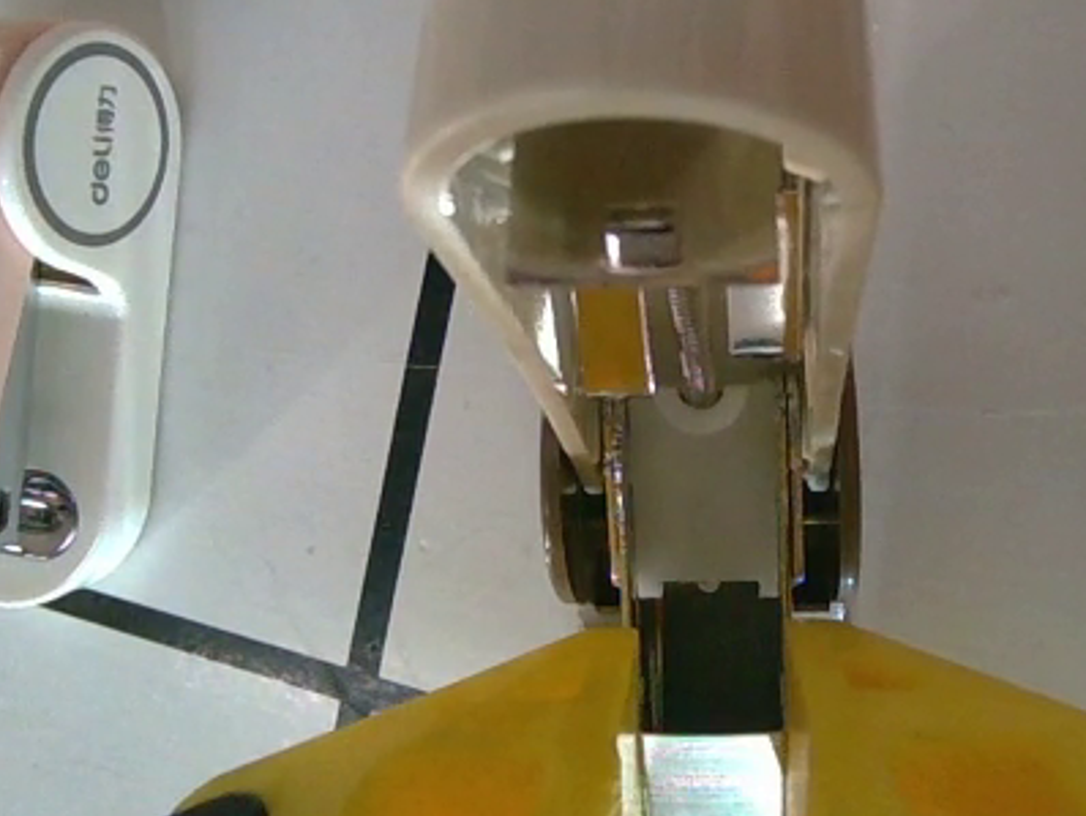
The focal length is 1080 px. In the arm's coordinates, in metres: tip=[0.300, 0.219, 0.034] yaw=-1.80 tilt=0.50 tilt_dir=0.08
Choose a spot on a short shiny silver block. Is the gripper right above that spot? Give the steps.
Short shiny silver block: pixel (716, 814)
Spot straight below the gripper: (710, 682)
Gap right in the picture: about 0.001 m
Gap up in the picture: about -0.011 m
Picture right, in the arm's axes = (cos(yaw), sin(yaw)) = (cos(-1.80), sin(-1.80)) = (-0.227, -0.974)
Picture up, in the arm's axes = (-sin(yaw), cos(yaw)) = (0.974, -0.227)
Move = gap right * picture right + gap up * picture up = 0.001 * (-0.227, -0.974) + (-0.011) * (0.974, -0.227) = (-0.011, 0.002) m
New position = tip + move = (0.300, 0.219) + (-0.011, 0.002) = (0.289, 0.221) m
Length of the move = sqrt((-0.011)^2 + 0.002^2) = 0.011 m
Lined up (within 0.02 m)? 0.011 < 0.02, so yes
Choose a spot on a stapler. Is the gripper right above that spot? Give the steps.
Stapler: pixel (642, 1)
Spot straight below the gripper: (710, 682)
Gap right in the picture: about 0.004 m
Gap up in the picture: about 0.048 m
Picture right, in the arm's axes = (cos(yaw), sin(yaw)) = (cos(-1.80), sin(-1.80)) = (-0.227, -0.974)
Picture up, in the arm's axes = (-sin(yaw), cos(yaw)) = (0.974, -0.227)
Move = gap right * picture right + gap up * picture up = 0.004 * (-0.227, -0.974) + 0.048 * (0.974, -0.227) = (0.046, -0.015) m
New position = tip + move = (0.300, 0.219) + (0.046, -0.015) = (0.346, 0.204) m
Length of the move = sqrt(0.046^2 + (-0.015)^2) = 0.048 m
Lined up (within 0.02 m)? 0.048 >= 0.02, so no
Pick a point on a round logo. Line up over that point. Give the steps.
Round logo: pixel (99, 143)
Spot straight below the gripper: (710, 682)
Gap right in the picture: about -0.064 m
Gap up in the picture: about 0.050 m
Picture right, in the arm's axes = (cos(yaw), sin(yaw)) = (cos(-1.80), sin(-1.80)) = (-0.227, -0.974)
Picture up, in the arm's axes = (-sin(yaw), cos(yaw)) = (0.974, -0.227)
Move = gap right * picture right + gap up * picture up = -0.064 * (-0.227, -0.974) + 0.050 * (0.974, -0.227) = (0.063, 0.051) m
New position = tip + move = (0.300, 0.219) + (0.063, 0.051) = (0.363, 0.270) m
Length of the move = sqrt(0.063^2 + 0.051^2) = 0.081 m
Lined up already (within 0.02 m)? 0.081 >= 0.02, so no
